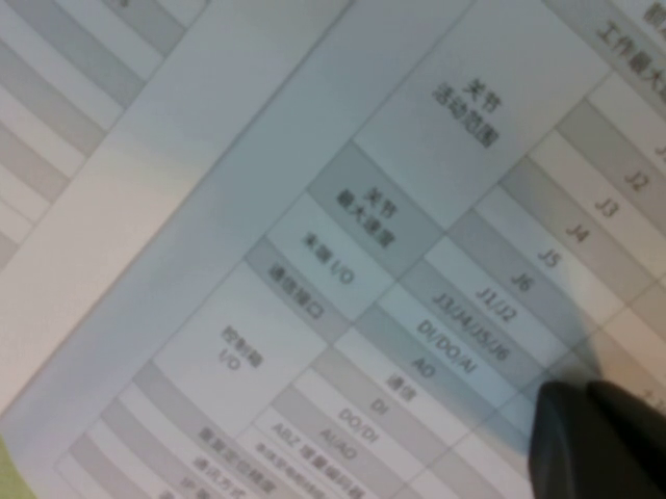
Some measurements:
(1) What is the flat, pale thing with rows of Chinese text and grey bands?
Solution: A printed specification table
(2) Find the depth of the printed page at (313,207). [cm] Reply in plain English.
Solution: Close to 11.2 cm.
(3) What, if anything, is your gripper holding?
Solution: I can't see it clearly holding anything; its dark tip is just over or against the printed page.
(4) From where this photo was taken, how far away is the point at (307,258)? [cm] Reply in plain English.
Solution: Its depth is about 11.5 cm.
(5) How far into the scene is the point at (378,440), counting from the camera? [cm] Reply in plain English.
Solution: 12.4 cm or so.
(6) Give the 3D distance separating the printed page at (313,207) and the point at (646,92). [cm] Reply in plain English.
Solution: Roughly 5.6 cm in a straight line.
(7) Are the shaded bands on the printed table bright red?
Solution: No, the shaded bands are grey.
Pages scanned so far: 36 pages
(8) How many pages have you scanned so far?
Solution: I have scanned 36 pages so far.
